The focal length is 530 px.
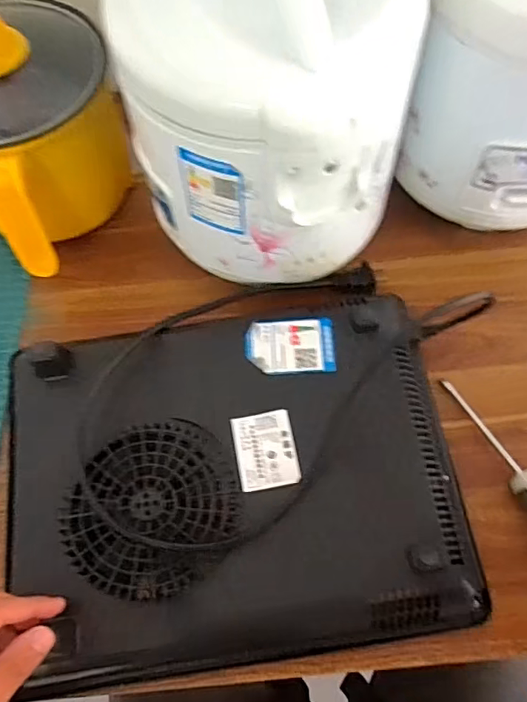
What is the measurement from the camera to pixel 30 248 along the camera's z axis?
1.497 feet

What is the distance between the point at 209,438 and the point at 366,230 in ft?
0.73

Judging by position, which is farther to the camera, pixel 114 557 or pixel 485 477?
pixel 485 477

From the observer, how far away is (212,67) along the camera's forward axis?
31.7cm

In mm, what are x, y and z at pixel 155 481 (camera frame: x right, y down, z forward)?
(-76, 93, 363)

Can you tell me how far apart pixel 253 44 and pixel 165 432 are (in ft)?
0.81

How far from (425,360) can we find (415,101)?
0.21 meters

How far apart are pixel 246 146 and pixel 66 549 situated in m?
0.29

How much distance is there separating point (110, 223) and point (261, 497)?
33.3 cm

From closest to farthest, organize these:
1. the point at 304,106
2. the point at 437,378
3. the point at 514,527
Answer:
the point at 304,106, the point at 514,527, the point at 437,378

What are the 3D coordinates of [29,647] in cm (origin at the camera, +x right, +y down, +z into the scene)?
(-13.8, 17.6, 29.2)

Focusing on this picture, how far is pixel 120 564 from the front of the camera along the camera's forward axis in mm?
338

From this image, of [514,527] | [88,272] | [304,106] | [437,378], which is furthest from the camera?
[88,272]

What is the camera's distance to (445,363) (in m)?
0.46

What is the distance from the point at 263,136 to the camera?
1.088 ft

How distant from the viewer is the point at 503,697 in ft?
1.53

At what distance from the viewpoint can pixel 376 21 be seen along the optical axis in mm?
324

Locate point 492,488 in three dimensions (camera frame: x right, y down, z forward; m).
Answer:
(0.179, 0.109, 0.399)

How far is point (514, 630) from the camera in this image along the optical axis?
0.35m

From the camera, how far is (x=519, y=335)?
47.5 centimetres

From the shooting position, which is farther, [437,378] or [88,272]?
[88,272]

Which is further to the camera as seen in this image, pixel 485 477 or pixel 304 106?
pixel 485 477

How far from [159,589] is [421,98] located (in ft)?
1.37
